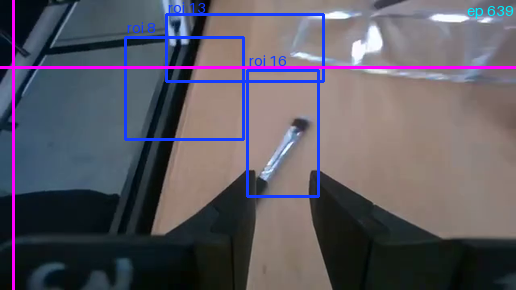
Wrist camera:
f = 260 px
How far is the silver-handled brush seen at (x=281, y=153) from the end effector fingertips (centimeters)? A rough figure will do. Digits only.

5

